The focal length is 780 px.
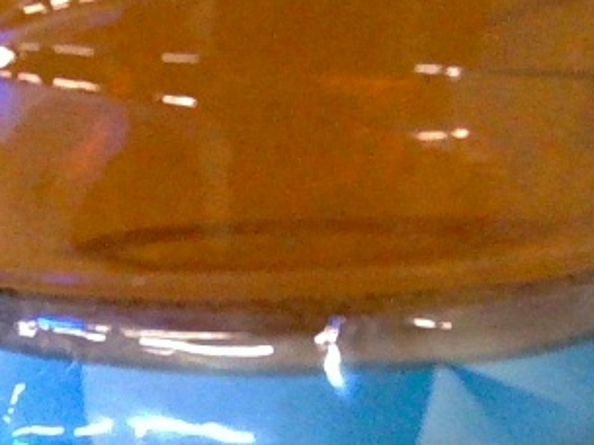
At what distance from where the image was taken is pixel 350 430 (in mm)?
67

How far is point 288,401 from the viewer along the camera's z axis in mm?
75

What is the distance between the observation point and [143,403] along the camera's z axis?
77 millimetres

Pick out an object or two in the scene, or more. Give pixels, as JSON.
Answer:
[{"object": "drink bottle", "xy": [309, 297]}]

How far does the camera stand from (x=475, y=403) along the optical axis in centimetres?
10.2
